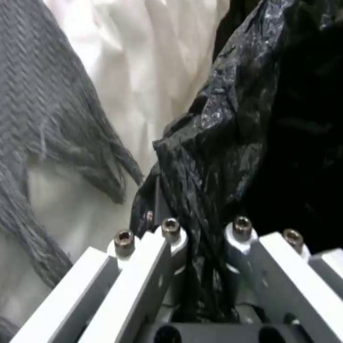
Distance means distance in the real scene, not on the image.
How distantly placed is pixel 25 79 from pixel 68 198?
0.076 meters

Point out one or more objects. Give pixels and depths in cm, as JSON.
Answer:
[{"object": "black bag", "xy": [236, 142], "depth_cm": 12.0}]

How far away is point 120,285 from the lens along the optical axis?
0.240 ft

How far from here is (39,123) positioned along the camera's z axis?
175 mm

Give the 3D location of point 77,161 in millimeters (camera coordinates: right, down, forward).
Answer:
(-80, -6, 196)

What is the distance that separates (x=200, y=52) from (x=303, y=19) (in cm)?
29.6

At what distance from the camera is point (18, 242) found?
154 mm

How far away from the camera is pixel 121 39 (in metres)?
0.257

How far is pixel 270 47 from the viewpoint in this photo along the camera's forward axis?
125mm

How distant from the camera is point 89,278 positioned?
0.075 meters

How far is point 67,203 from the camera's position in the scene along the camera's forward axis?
0.191 m

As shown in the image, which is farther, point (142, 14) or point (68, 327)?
point (142, 14)

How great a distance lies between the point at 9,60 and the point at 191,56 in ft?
0.931

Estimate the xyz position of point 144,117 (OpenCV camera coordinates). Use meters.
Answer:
(-0.033, -0.049, 0.278)

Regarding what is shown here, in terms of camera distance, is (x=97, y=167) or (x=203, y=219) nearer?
(x=203, y=219)

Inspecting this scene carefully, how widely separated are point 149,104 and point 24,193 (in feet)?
0.537

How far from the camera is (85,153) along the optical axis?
0.200 meters
